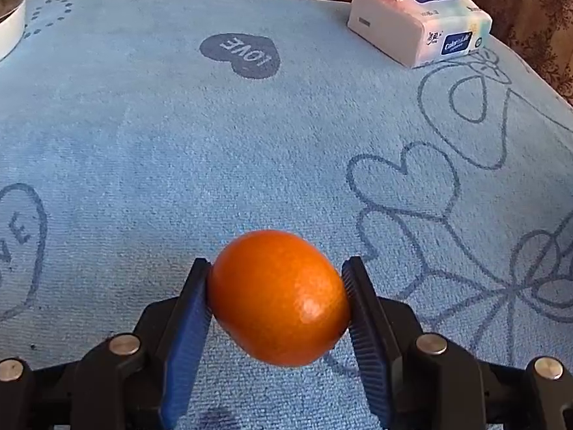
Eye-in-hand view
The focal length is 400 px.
Can you estimate how wide the orange at 276,295 actually is? Use a full sentence.
The real-world width of the orange at 276,295 is close to 1.6 in.
How far does the camera sit from the tissue box at 417,34? Use a full sentence.
The estimated depth of the tissue box at 417,34 from the camera is 12.2 in.
Depth to the orange at 276,295, please. Use a full sentence.
From where the picture was taken, the orange at 276,295 is about 3.8 in away.
